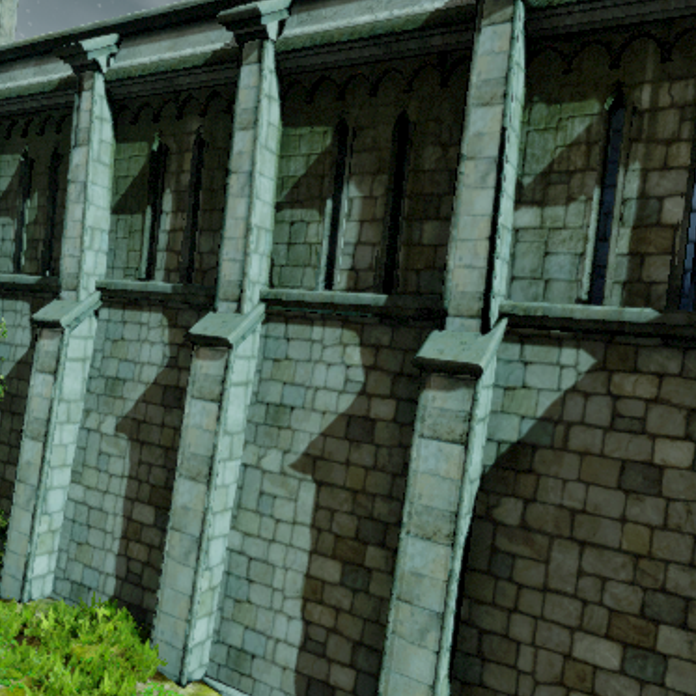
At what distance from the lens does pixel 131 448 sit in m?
10.2

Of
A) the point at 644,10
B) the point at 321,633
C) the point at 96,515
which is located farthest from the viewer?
the point at 96,515

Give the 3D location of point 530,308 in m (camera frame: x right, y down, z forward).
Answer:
(2.16, -0.44, 6.79)

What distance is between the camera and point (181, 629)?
27.6 ft

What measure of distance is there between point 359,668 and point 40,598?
621 centimetres

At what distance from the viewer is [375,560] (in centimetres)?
751

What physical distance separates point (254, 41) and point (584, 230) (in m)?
5.53

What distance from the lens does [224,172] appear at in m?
9.80

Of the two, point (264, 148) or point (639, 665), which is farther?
point (264, 148)

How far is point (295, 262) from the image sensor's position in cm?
894

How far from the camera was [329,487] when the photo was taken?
8060 millimetres

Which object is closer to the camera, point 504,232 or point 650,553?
point 650,553

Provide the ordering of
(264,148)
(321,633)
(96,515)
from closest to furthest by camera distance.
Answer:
(321,633)
(264,148)
(96,515)

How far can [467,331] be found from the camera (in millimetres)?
6961

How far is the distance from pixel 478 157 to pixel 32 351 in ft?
30.3

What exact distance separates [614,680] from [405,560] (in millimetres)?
2540

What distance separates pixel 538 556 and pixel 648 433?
184 centimetres

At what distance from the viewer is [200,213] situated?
10041 mm

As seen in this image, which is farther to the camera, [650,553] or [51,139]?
[51,139]

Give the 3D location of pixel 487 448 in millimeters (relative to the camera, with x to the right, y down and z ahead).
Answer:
(1702, 1221, 6951)

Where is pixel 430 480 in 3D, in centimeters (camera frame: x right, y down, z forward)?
(97, 154, 672)

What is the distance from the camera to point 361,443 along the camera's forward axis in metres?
7.90

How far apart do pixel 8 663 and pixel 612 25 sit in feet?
35.8
